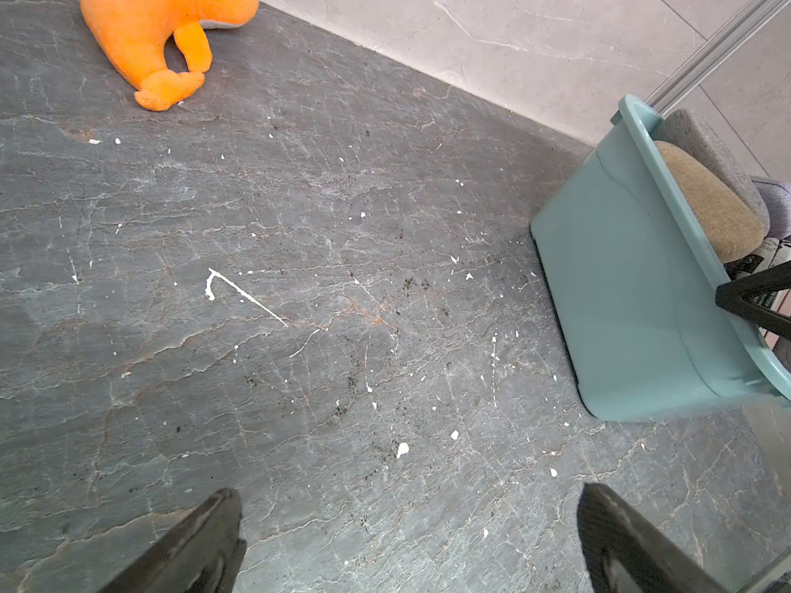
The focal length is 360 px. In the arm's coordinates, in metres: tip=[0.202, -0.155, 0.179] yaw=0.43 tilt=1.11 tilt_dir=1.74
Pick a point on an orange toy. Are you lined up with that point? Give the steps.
Orange toy: pixel (131, 25)
Where the gripper would land if lowered straight down: (284, 540)
Gap right in the image ~ -0.191 m
Gap up in the image ~ 0.329 m
Image right, in the arm's axes = (cos(yaw), sin(yaw)) = (cos(0.43), sin(0.43)) = (0.909, 0.417)
Image up, in the arm's axes = (-sin(yaw), cos(yaw)) = (-0.417, 0.909)
Move = gap right * image right + gap up * image up = -0.191 * (0.909, 0.417) + 0.329 * (-0.417, 0.909) = (-0.311, 0.219) m
New position = tip + move = (0.202, -0.155) + (-0.311, 0.219) = (-0.109, 0.064) m
Length of the move = sqrt((-0.311)**2 + 0.219**2) = 0.380 m
Lined up (within 0.02 m)? 0.380 >= 0.02, so no
